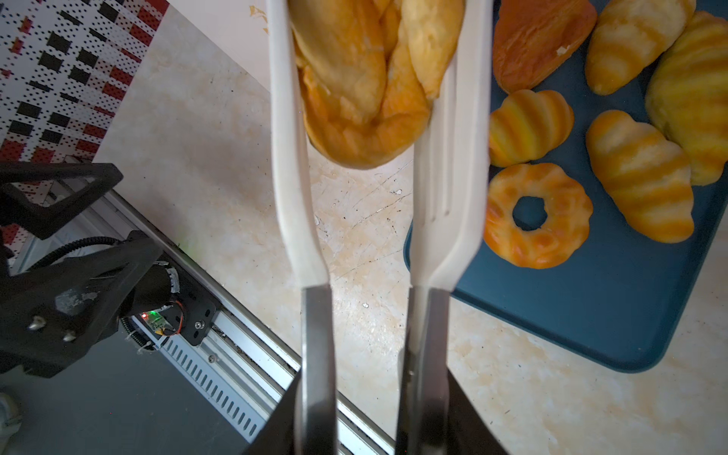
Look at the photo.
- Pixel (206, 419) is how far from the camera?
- 366 millimetres.
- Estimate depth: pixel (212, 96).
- 400 millimetres.
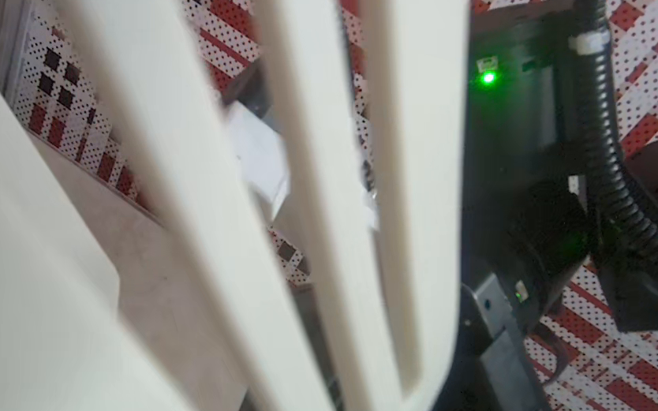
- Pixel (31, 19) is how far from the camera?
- 615 millimetres.
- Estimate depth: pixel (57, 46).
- 622 millimetres.
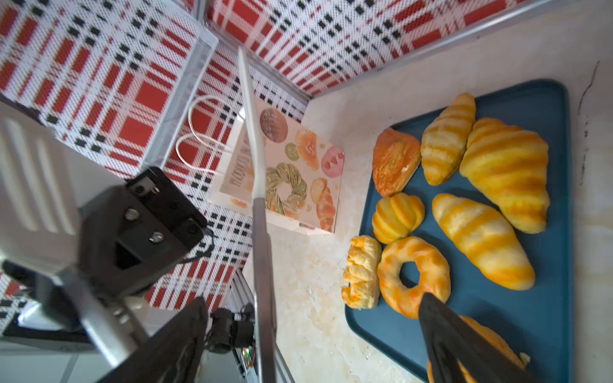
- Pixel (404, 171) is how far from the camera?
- 373 millimetres.
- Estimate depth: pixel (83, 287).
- 90 millimetres.
